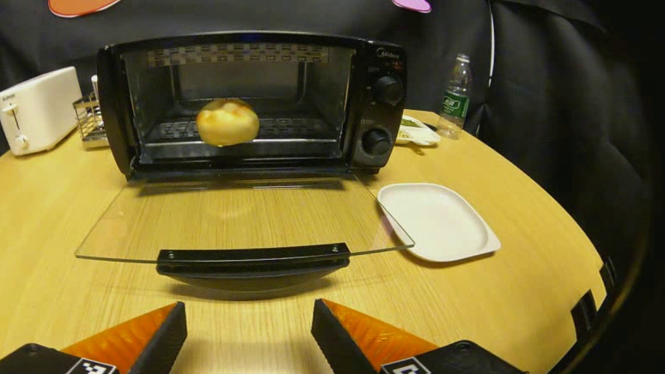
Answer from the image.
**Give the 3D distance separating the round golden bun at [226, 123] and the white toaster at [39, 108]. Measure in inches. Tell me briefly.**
Approximately 14.3 inches.

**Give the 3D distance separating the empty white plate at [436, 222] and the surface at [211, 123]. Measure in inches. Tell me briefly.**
Approximately 10.8 inches.

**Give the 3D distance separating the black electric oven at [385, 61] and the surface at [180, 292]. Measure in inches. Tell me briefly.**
Approximately 12.1 inches.

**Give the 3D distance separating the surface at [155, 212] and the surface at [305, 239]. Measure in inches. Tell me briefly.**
Approximately 6.1 inches.

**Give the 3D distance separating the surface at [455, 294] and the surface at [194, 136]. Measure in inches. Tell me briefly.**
Approximately 13.5 inches.

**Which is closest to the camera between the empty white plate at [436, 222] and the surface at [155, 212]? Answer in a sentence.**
The surface at [155, 212] sits closer.

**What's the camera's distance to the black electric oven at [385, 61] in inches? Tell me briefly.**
10.1 inches or so.

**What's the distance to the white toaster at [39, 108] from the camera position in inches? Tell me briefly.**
Approximately 9.1 inches.

